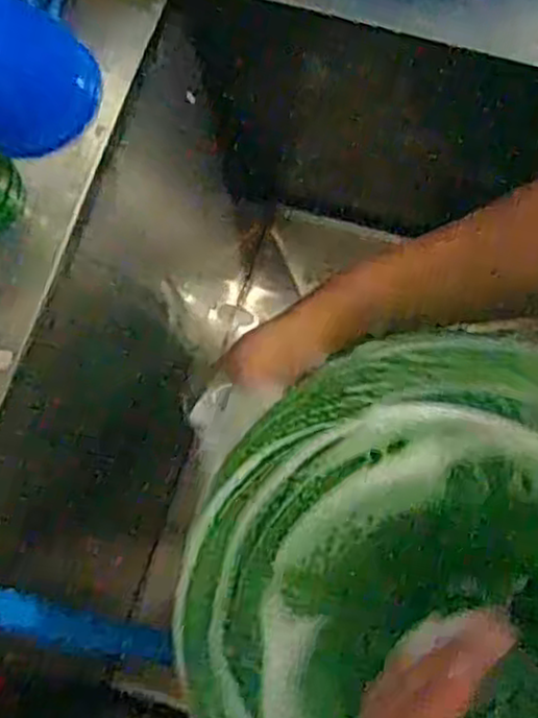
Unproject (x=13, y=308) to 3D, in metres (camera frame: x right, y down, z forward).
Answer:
(-0.148, -0.031, 0.482)

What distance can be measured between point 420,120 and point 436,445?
0.263 metres

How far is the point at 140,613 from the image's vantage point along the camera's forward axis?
1.484 ft

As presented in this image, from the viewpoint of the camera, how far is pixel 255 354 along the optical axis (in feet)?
1.518

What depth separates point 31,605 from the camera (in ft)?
1.435

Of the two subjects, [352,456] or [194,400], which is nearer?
[352,456]

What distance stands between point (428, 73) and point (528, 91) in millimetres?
63

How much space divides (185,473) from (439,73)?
11.43 inches

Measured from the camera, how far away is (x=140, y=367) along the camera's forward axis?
0.484 meters

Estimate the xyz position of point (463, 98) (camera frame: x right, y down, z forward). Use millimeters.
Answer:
(121, -164, 458)

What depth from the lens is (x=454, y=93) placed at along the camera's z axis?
45.9 centimetres

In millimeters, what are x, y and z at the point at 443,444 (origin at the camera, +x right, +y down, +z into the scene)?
(69, 34, 295)

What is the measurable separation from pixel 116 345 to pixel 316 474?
21.8cm

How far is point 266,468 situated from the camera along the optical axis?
32.6 cm

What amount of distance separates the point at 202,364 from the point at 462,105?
23.0cm

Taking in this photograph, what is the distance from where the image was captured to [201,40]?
0.490m

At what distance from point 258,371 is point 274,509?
0.157m

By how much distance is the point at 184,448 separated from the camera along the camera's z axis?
47.8cm

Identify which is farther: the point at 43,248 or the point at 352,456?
the point at 43,248

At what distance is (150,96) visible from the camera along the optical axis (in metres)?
0.505
